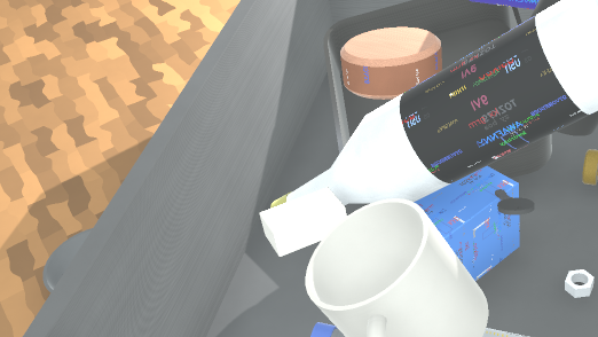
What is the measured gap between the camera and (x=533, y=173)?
0.738m

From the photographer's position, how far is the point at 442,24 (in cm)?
81.7

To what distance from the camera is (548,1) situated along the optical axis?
0.618m

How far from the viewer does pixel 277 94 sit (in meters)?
0.789

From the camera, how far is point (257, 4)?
28.85 inches

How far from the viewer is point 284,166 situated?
81.3 centimetres

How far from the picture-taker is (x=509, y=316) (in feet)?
2.035
